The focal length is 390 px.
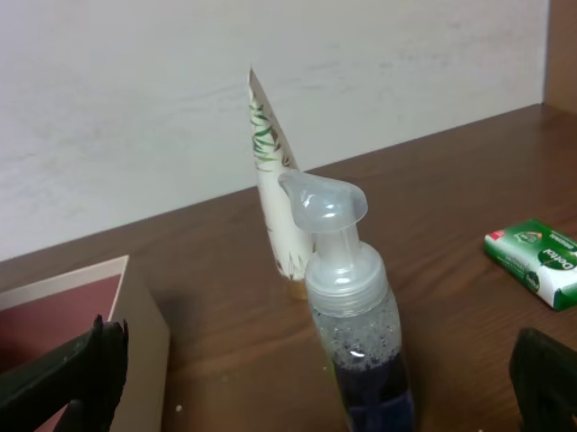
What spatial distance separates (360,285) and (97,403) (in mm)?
117

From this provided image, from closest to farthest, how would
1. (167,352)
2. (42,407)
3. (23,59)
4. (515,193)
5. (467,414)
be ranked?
1. (42,407)
2. (467,414)
3. (167,352)
4. (515,193)
5. (23,59)

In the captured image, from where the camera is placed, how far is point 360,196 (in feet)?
0.603

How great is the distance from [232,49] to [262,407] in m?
0.452

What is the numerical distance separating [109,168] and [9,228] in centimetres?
17.4

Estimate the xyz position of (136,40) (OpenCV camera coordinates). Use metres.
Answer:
(-0.195, -0.228, 0.515)

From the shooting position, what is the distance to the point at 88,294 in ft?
1.088

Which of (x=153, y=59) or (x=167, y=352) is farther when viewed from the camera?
(x=153, y=59)

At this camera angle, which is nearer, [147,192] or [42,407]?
[42,407]

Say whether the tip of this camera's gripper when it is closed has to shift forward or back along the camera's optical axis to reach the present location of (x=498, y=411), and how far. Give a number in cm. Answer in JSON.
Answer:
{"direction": "forward", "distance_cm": 13.9}

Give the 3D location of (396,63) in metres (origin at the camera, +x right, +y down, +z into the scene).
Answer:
(0.167, -0.237, 0.589)

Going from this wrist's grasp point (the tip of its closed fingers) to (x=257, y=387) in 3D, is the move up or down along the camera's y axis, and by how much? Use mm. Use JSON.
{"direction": "down", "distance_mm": 96}

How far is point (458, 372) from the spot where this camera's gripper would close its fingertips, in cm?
21.6

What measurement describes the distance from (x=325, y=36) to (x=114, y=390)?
555mm

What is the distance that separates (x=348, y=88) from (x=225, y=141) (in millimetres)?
204

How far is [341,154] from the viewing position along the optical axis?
640mm

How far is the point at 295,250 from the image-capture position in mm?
343

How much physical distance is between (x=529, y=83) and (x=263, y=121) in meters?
0.582

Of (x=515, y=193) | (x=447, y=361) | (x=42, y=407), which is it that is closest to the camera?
(x=42, y=407)

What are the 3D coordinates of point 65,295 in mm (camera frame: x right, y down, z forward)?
(-181, 65, 330)

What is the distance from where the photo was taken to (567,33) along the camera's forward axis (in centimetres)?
57.2

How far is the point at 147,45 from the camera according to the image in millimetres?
520

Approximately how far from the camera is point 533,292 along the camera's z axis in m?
0.304

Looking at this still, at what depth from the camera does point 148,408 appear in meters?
0.283

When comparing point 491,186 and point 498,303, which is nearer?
point 498,303

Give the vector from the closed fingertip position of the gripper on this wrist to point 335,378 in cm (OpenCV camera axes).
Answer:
(1.9, 5.3, 11.2)

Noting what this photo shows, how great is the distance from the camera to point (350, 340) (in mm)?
185
